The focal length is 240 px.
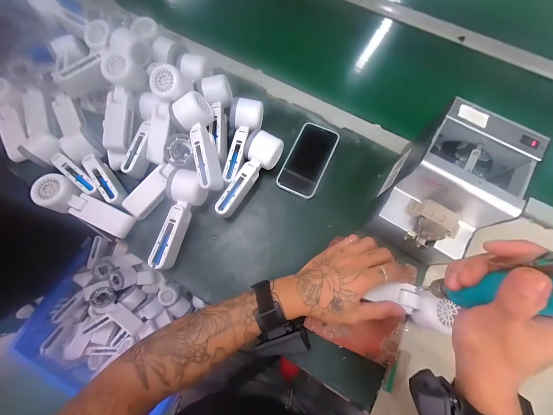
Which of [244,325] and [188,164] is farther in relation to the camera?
[188,164]

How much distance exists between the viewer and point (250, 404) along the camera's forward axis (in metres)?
0.462

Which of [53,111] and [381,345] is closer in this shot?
[381,345]

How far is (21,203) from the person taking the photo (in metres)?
0.507

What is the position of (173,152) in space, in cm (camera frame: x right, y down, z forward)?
(-17.4, -9.2, 40.1)

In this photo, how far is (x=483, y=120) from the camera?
0.302 meters

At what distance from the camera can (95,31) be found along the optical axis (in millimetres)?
434

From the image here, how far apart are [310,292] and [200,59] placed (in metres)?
0.476

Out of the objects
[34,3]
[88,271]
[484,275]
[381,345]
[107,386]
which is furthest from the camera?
[88,271]

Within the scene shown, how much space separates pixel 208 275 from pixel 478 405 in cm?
35.0

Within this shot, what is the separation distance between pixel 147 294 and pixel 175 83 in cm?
59.6

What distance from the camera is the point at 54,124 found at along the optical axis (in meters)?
0.433

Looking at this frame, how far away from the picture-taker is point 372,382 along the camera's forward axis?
1.130 feet

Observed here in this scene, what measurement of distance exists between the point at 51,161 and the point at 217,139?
10.87 inches

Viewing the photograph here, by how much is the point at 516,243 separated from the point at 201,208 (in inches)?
15.60

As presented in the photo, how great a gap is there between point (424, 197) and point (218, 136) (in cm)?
34.1

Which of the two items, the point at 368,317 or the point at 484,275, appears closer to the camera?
the point at 484,275

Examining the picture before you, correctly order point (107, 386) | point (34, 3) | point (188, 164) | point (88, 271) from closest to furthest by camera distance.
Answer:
point (107, 386)
point (188, 164)
point (34, 3)
point (88, 271)

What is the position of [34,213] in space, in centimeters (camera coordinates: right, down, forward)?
(-56.7, 1.3, 55.7)

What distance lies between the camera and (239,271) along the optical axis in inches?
15.51

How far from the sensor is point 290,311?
30.7 cm

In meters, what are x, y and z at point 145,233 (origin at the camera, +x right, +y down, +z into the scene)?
(-0.223, 0.045, 0.407)

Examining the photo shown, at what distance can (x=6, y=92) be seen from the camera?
0.419 meters
